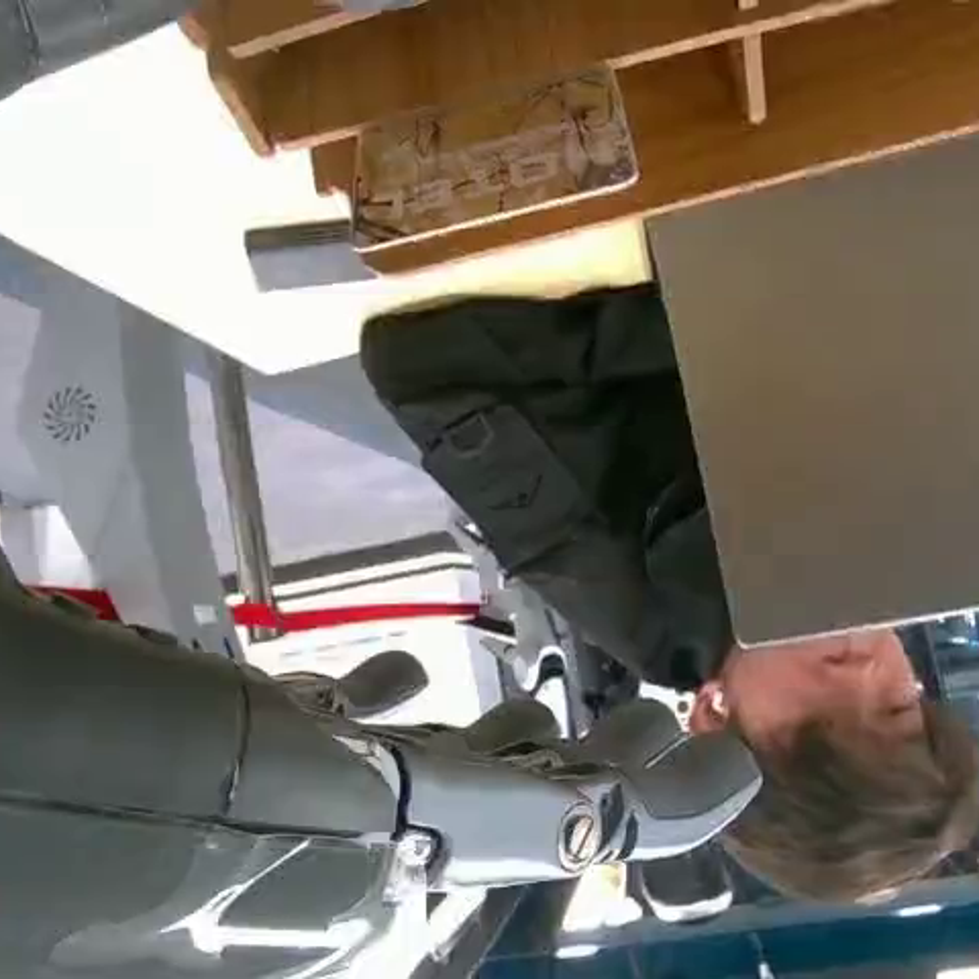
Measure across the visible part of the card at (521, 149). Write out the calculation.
Real span ≈ 5.5 cm
Edges: (354, 189), (627, 124)
Apparent span = sqrt((627 - 354)^2 + (189 - 124)^2) = 281 px
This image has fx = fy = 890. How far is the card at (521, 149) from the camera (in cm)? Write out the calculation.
Distance = focal length * real span / apparent span = 890 * 5.5 / 281 = 17.4 cm
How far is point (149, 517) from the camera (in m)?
1.277
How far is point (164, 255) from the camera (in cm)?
46.6
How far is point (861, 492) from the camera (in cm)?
35.8
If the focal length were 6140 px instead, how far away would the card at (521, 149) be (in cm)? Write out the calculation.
Distance = focal length * real span / apparent span = 6140 * 5.5 / 281 = 120.2 cm
